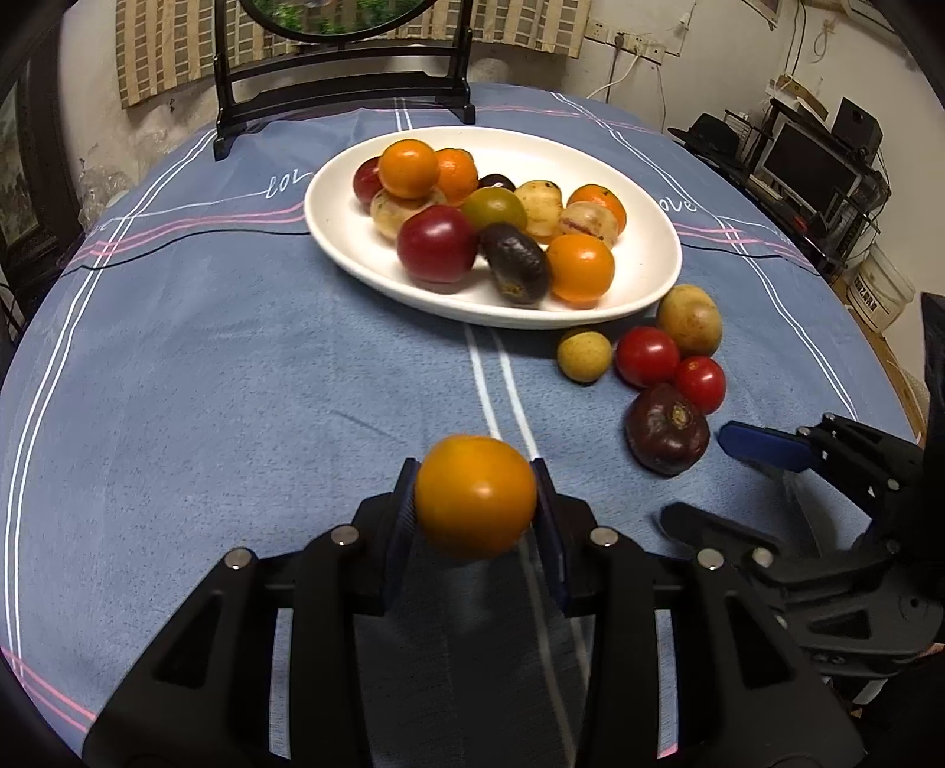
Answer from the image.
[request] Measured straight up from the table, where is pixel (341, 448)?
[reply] 0.0 cm.
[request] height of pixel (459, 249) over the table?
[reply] 3.1 cm.
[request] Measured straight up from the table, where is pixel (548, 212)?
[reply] 2.7 cm.
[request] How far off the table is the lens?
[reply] 13.5 cm.
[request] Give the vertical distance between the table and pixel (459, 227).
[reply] 3.8 cm.
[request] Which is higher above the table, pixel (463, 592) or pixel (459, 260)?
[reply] Pixel (459, 260).
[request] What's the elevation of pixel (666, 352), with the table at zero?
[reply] 2.3 cm.
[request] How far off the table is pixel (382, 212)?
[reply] 2.6 cm.
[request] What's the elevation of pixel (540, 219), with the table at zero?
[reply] 2.2 cm.
